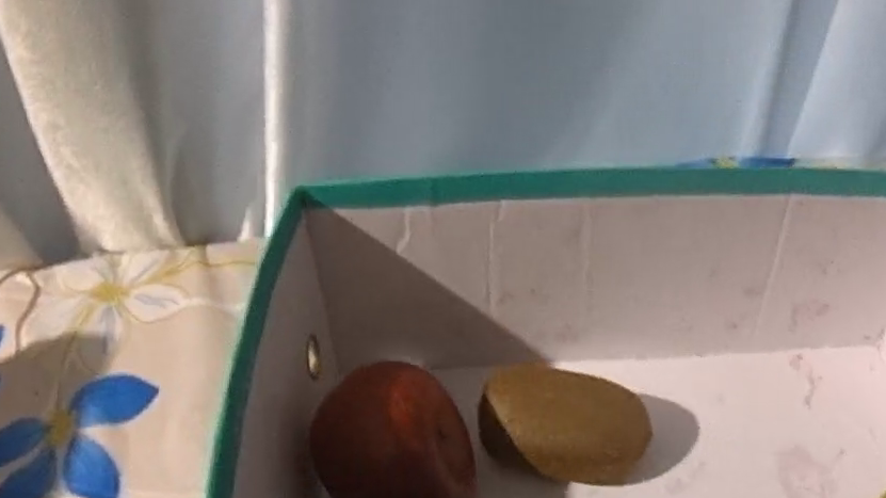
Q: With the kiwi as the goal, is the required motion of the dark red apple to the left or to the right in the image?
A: right
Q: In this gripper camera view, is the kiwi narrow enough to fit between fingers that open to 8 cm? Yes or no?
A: yes
